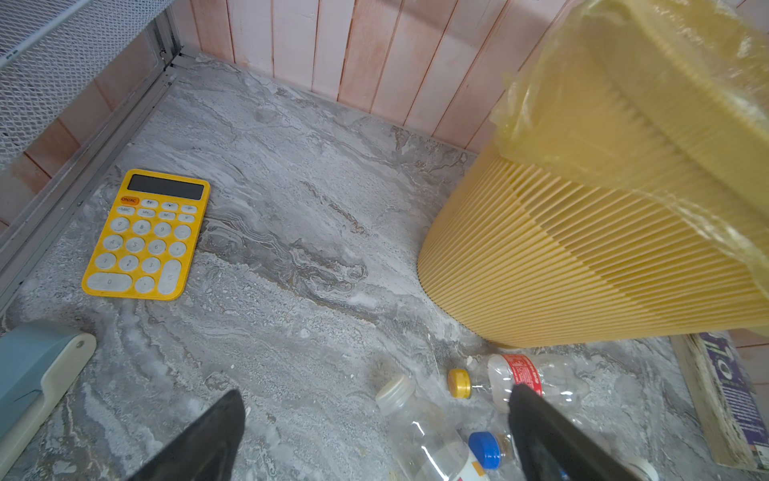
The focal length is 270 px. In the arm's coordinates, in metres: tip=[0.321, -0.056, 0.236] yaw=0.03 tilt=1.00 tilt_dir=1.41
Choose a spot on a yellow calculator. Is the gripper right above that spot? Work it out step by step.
Yellow calculator: at (140, 263)
Going straight down, the gripper lands at: (313, 407)
Gap right in the image ≈ -0.192 m
Gap up in the image ≈ 0.125 m
Image right, in the arm's axes = (cos(yaw), sin(yaw)) = (cos(0.03), sin(0.03)) = (1.000, 0.030)
Image up, in the arm's axes = (-sin(yaw), cos(yaw)) = (-0.030, 1.000)
Move = gap right × image right + gap up × image up = -0.192 × (1.000, 0.030) + 0.125 × (-0.030, 1.000) = (-0.196, 0.119) m
New position = tip + move = (0.321, -0.056) + (-0.196, 0.119) = (0.125, 0.063) m
Length of the move = √((-0.196)² + 0.119²) = 0.229 m
Lined up (within 0.02 m)? 0.229 ≥ 0.02, so no
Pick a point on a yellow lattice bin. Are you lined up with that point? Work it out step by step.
Yellow lattice bin: at (599, 233)
Going straight down, the gripper lands at: (313, 407)
Gap right in the image ≈ 0.154 m
Gap up in the image ≈ 0.091 m
Image right, in the arm's axes = (cos(yaw), sin(yaw)) = (cos(0.03), sin(0.03)) = (1.000, 0.030)
Image up, in the arm's axes = (-sin(yaw), cos(yaw)) = (-0.030, 1.000)
Move = gap right × image right + gap up × image up = 0.154 × (1.000, 0.030) + 0.091 × (-0.030, 1.000) = (0.151, 0.096) m
New position = tip + move = (0.321, -0.056) + (0.151, 0.096) = (0.472, 0.040) m
Length of the move = √(0.151² + 0.096²) = 0.179 m
Lined up (within 0.02 m)? 0.179 ≥ 0.02, so no
